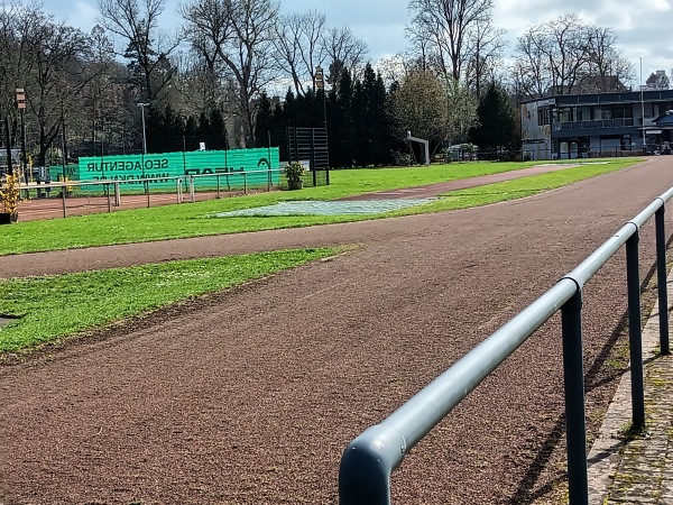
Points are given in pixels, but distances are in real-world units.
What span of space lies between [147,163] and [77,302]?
3631cm

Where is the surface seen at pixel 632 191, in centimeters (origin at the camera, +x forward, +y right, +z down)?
(2509, 828, -171)

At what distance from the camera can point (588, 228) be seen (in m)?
15.0

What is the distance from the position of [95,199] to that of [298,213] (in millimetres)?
20904

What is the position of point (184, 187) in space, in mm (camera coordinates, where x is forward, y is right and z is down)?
(45188, -7669, -3254)

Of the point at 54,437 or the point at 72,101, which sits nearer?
the point at 54,437

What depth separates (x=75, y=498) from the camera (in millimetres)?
4152

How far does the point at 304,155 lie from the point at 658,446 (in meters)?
40.7

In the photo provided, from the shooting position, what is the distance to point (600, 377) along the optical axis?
18.7 feet

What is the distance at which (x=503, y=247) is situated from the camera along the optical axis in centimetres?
1292

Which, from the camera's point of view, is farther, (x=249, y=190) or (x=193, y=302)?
(x=249, y=190)

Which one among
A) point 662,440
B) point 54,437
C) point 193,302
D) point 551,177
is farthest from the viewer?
point 551,177

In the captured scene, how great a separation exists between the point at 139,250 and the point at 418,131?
63008 millimetres

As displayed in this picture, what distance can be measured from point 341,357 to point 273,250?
25.9 feet

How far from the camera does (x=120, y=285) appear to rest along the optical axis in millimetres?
11586

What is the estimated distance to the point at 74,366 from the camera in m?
7.04

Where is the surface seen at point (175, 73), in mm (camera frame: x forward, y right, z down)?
(78438, -14097, -15669)

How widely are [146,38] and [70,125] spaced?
388 inches

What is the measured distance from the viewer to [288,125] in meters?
79.4

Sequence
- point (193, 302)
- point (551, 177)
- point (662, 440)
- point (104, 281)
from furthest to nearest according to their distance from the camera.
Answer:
point (551, 177), point (104, 281), point (193, 302), point (662, 440)

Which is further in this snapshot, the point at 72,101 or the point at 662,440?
the point at 72,101

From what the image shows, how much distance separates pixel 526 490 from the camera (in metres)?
3.90

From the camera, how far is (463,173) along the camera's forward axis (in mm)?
49594
